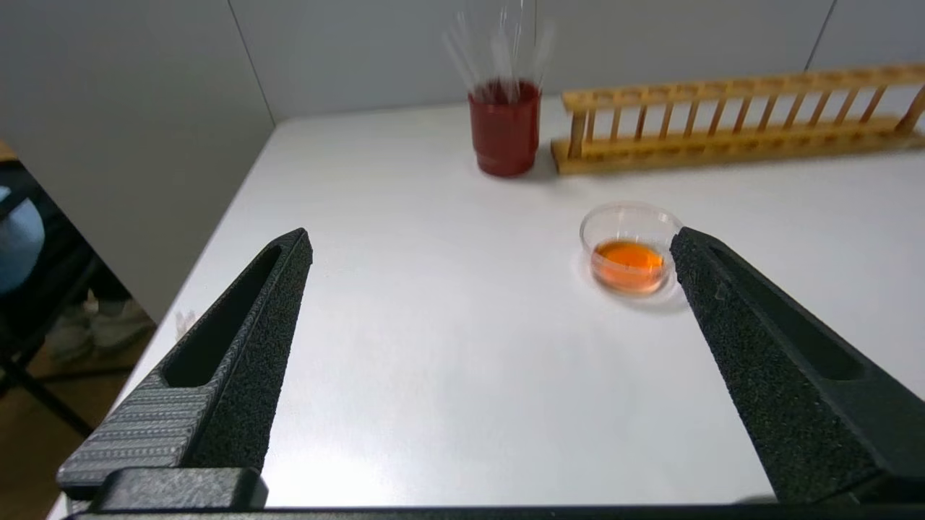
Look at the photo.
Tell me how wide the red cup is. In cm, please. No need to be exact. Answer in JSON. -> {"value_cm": 7}
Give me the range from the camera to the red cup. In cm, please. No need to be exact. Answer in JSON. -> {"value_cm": 49}
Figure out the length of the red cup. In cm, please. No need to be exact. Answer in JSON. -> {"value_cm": 10}
